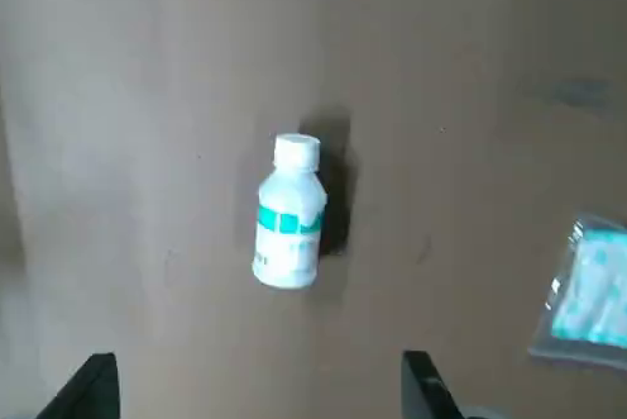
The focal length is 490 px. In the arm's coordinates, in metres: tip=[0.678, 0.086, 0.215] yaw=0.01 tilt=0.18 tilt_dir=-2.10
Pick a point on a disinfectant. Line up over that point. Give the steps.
Disinfectant: at (287, 228)
Going straight down, the gripper lands at: (303, 200)
Offset right in the picture ≈ -0.010 m
Offset up in the picture ≈ -0.019 m
Picture right, in the arm's axes = (cos(yaw), sin(yaw)) = (cos(0.01), sin(0.01)) = (1.000, 0.010)
Picture up, in the arm's axes = (-sin(yaw), cos(yaw)) = (-0.010, 1.000)
Move = offset right × picture right + offset up × picture up = -0.010 × (1.000, 0.010) + (-0.019) × (-0.010, 1.000) = (-0.010, -0.019) m
Goal = tip + move = (0.678, 0.086) + (-0.010, -0.019) = (0.668, 0.067) m
Length of the move = √((-0.010)² + (-0.019)²) = 0.021 m
Lined up before moving (within 0.02 m)? 0.021 ≥ 0.02, so no
